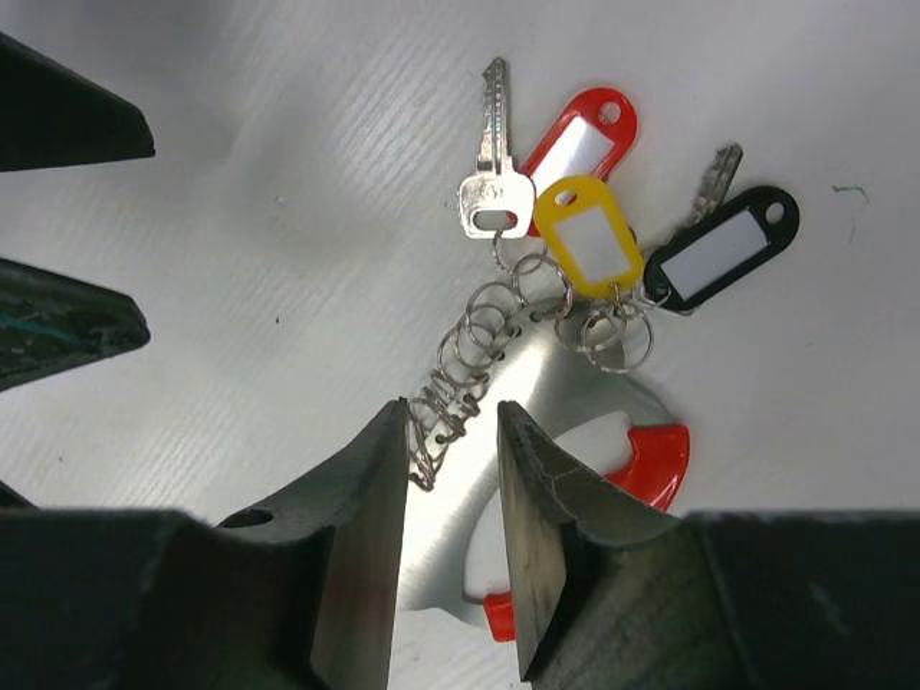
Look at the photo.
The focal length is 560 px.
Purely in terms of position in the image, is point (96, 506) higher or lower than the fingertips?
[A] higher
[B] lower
B
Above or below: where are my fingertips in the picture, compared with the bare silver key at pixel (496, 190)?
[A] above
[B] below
B
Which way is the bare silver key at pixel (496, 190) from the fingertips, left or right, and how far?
Right by 0.5 inches
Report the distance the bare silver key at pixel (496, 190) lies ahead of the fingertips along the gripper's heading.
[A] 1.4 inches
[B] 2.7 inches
B
